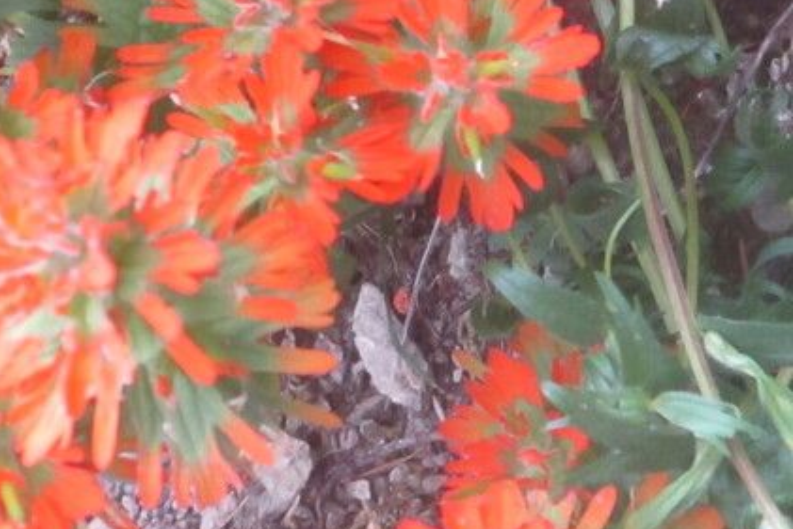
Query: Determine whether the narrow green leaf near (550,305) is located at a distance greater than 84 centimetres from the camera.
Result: No.
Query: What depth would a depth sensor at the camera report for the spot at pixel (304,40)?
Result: 36.4 centimetres.
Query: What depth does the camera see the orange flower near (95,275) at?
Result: It's 30.3 centimetres away.
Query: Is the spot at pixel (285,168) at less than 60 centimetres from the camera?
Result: Yes.
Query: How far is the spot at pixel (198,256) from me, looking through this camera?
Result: It's 30.7 centimetres away.
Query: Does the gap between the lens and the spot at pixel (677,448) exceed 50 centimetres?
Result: No.
